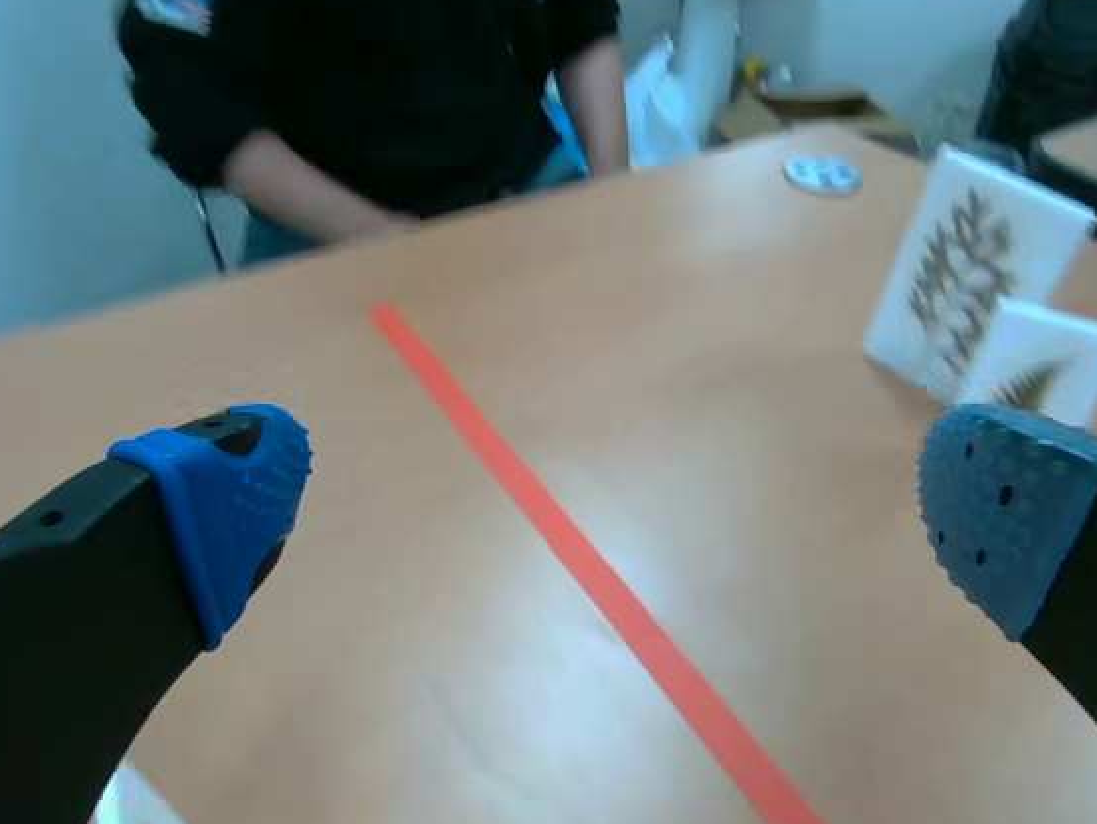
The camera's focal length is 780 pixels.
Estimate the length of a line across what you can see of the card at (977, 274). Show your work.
True size ≈ 14.4 cm
Endpoints: (927, 387), (1021, 179)
Size in pixels = √((1021 − 927)² + (387 − 179)²) = 228 px
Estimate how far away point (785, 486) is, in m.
0.451
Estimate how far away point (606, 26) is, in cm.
95.8
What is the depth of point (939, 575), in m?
0.407
